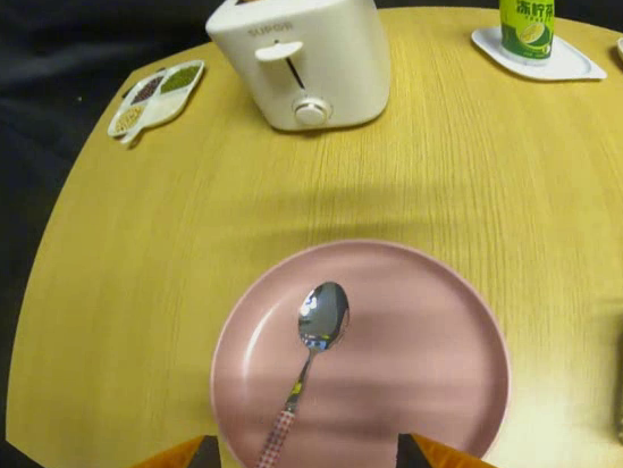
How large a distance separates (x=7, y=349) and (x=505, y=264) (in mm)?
938

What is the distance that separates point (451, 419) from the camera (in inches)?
7.75

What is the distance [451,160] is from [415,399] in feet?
0.734

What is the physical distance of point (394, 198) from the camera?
0.301 meters

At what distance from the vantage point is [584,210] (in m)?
0.242

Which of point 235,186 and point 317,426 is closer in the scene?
point 317,426

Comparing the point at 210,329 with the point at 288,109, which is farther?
the point at 288,109

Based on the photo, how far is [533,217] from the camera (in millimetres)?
254

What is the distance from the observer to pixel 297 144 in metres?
0.370

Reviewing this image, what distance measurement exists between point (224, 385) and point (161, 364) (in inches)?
3.38

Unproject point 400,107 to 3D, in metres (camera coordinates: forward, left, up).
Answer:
(0.359, -0.089, 0.153)

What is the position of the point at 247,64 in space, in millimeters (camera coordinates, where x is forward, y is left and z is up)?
(283, 52, 168)

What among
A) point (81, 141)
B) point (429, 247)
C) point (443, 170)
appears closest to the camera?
point (429, 247)

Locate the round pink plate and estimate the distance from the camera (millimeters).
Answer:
(436, 378), 215 millimeters

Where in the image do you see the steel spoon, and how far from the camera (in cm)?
[305, 378], 24.1 cm

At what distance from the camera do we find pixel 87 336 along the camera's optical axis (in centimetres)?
33.4

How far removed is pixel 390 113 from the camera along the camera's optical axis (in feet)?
1.173

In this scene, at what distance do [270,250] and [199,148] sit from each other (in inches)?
7.92

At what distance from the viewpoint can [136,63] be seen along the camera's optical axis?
2.241 feet
